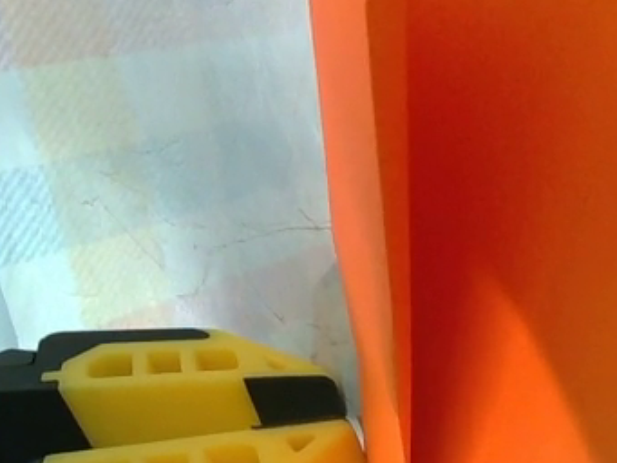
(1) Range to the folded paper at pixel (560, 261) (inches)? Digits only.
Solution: 3.3
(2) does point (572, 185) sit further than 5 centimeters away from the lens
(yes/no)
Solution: yes
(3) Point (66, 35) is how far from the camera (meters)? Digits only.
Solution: 0.274
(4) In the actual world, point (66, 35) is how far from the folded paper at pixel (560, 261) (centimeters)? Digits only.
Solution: 23.5
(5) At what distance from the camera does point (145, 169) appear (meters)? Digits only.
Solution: 0.245
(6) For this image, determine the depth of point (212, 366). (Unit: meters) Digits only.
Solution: 0.180
